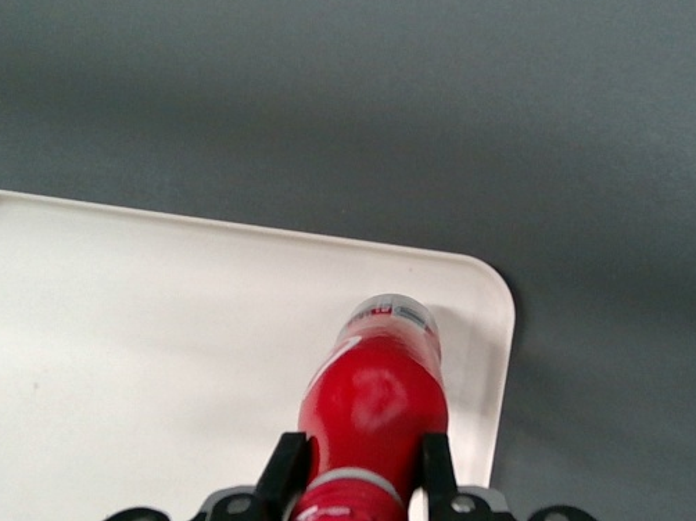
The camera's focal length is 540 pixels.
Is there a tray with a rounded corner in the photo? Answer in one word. Yes
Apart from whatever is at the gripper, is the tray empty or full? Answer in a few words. It looks empty
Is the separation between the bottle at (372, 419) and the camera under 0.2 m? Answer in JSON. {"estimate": true}
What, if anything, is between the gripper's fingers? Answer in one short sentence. A red bottle is between the gripper's fingers.
